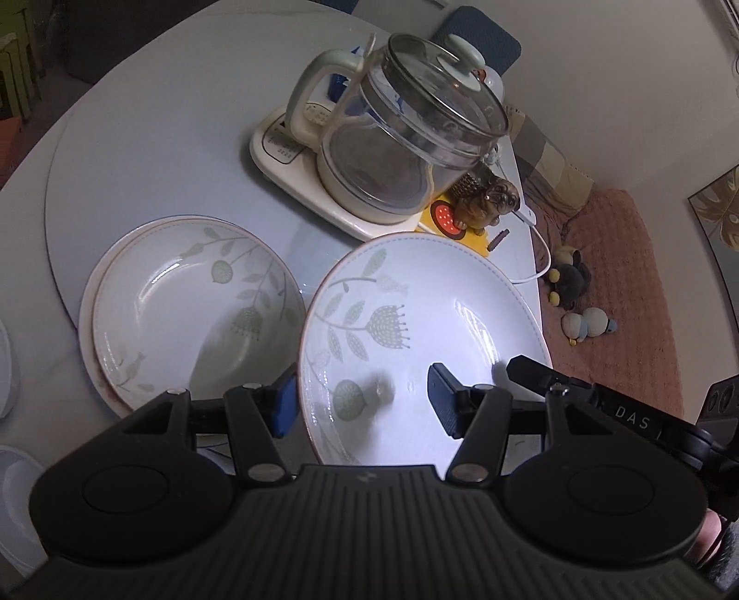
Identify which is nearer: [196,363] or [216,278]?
[196,363]

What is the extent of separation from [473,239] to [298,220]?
0.290 meters

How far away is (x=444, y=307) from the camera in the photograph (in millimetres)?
212

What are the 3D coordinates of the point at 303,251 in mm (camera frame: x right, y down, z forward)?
(-70, -43, 373)

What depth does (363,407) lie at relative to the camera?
6.65 inches

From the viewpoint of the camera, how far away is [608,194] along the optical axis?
5.209 feet

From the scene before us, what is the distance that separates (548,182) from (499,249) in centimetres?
126.6

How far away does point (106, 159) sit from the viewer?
0.291m

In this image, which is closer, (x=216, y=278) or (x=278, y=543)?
(x=278, y=543)

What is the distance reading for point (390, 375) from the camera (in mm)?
184

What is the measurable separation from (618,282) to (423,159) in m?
1.562

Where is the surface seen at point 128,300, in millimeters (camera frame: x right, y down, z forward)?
(-195, 8, 235)

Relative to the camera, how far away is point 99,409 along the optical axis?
0.227 meters

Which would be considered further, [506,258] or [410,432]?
[506,258]

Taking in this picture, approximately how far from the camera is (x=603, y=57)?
1071 mm

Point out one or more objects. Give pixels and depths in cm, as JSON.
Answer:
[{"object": "plate", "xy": [429, 333], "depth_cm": 20.4}]

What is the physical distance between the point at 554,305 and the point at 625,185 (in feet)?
3.523

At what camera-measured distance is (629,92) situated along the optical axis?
1.153 m
